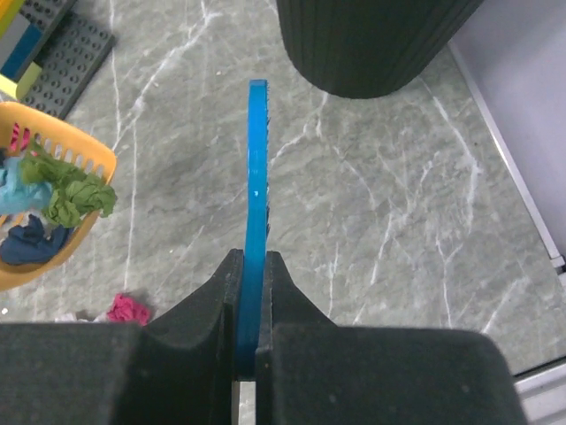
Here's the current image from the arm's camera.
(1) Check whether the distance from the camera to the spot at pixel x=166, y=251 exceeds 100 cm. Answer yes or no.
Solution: No
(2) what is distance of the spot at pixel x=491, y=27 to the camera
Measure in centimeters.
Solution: 43.1 cm
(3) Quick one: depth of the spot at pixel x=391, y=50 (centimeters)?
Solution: 34.1 cm
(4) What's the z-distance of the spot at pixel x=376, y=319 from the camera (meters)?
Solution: 0.417 m
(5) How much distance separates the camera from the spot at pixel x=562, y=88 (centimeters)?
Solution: 37.5 cm
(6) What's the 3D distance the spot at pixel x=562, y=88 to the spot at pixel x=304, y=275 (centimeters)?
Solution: 31.4 cm
